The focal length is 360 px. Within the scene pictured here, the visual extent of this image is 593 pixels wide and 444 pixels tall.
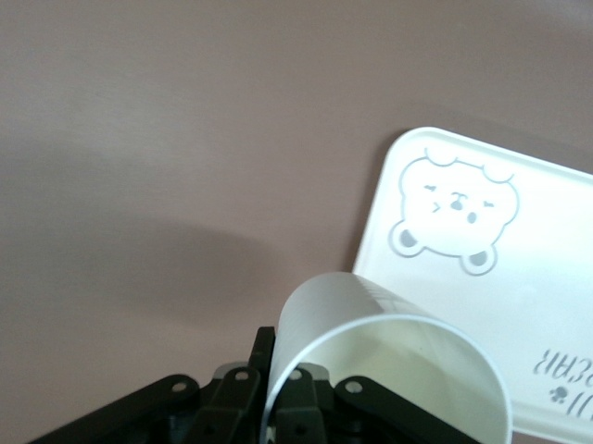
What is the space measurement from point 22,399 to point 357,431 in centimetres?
31.6

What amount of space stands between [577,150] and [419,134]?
13.7 cm

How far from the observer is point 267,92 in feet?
0.921

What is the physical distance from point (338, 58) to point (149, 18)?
0.487ft

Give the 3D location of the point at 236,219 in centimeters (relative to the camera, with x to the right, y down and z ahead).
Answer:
(-5.0, -0.5, 28.8)

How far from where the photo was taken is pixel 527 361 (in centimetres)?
30.6

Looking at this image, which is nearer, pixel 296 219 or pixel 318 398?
pixel 318 398

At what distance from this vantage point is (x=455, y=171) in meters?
0.289

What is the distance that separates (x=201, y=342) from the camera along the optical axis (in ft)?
0.966

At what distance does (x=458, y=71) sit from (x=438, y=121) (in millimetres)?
42

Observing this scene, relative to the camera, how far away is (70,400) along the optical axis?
0.963 feet

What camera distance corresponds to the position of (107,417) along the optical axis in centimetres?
9.6

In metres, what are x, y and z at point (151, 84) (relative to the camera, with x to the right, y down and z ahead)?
(-0.115, -0.110, 0.277)

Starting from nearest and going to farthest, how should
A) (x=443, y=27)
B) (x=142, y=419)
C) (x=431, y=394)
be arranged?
(x=142, y=419), (x=431, y=394), (x=443, y=27)

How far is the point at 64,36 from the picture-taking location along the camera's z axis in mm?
271

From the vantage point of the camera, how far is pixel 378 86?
284 mm

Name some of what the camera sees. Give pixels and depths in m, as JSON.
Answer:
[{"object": "tray", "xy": [556, 278], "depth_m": 0.301}, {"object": "white cup", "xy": [371, 343], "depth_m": 0.186}]

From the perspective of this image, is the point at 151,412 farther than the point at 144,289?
No
